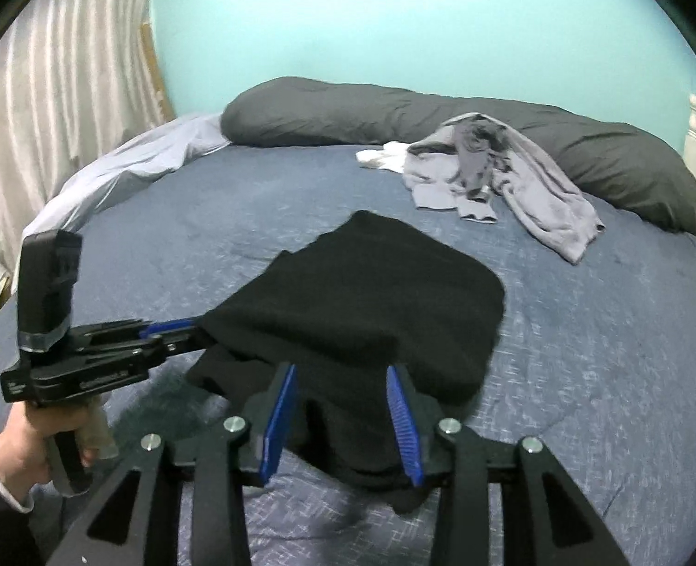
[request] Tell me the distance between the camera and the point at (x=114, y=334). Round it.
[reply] 17 cm
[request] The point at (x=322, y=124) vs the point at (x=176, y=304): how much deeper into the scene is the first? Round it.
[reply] 46 cm
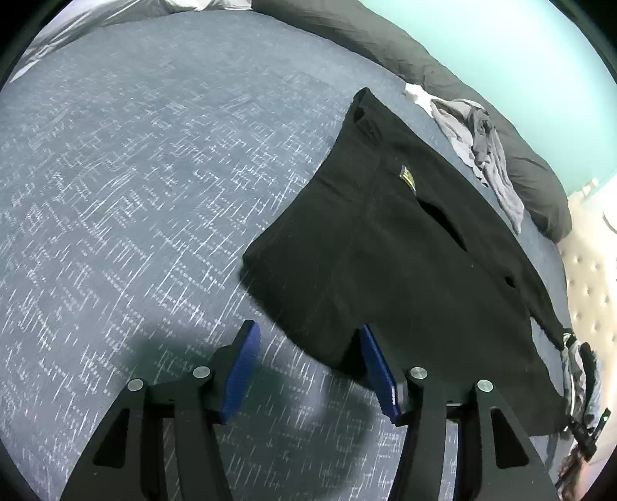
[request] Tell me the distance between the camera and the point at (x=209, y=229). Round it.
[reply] 13 cm
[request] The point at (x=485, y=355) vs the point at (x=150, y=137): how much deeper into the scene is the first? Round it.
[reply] 5 cm
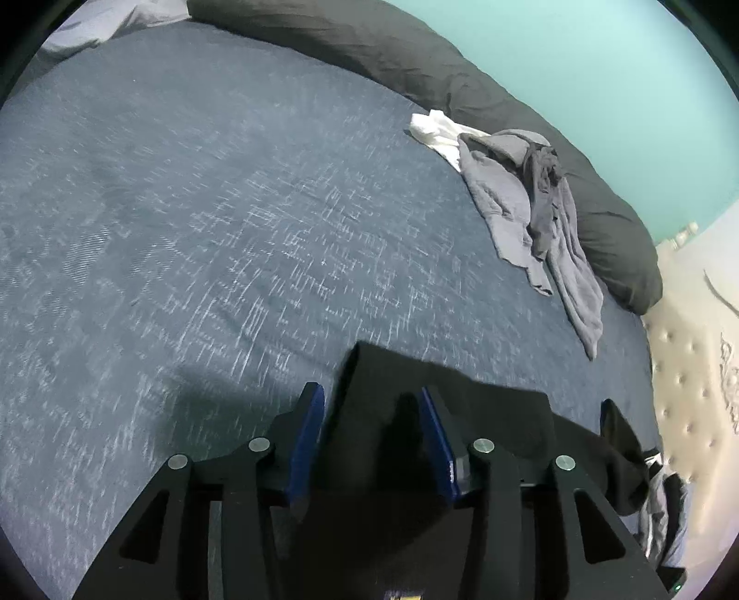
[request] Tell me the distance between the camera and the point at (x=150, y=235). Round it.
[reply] 14 cm
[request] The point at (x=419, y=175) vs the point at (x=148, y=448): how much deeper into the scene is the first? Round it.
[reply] 24 cm
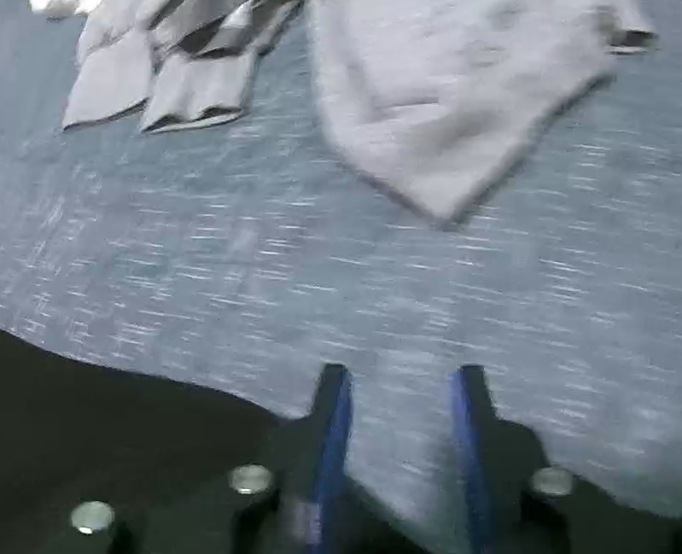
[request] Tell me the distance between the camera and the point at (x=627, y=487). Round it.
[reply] 17 cm
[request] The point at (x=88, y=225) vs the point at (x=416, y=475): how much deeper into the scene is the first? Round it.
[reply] 10 cm
